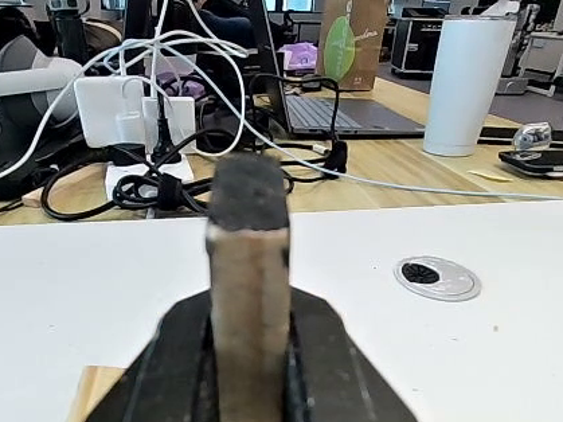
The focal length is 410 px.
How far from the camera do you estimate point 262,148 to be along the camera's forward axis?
551mm

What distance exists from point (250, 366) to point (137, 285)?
20.8cm

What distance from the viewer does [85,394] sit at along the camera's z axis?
158mm

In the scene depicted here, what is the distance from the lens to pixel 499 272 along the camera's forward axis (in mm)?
269

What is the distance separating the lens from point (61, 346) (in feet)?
0.670

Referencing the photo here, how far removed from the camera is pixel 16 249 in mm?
294

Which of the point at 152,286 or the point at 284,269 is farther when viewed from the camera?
the point at 152,286

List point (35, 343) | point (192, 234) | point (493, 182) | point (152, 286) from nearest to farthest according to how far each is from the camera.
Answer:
1. point (35, 343)
2. point (152, 286)
3. point (192, 234)
4. point (493, 182)

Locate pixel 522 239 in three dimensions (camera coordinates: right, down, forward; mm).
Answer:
(170, 22, 305)

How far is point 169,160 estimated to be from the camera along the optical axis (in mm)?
432

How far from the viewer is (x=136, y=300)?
0.240 m

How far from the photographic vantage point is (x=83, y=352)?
0.199 meters

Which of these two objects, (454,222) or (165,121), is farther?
(165,121)

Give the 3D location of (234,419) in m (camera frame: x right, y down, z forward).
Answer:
(-0.008, 0.038, 0.069)

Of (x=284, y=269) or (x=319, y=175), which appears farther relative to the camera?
(x=319, y=175)

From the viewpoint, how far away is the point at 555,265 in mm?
276

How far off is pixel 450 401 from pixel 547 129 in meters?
0.481

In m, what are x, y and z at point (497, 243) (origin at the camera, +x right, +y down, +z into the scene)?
(0.152, 0.024, 0.301)

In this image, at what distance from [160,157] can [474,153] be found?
371mm

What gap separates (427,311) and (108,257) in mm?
215

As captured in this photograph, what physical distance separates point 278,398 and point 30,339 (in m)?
0.200

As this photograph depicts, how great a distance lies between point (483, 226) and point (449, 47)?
1.154ft

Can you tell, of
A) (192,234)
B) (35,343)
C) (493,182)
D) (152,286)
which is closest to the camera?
(35,343)
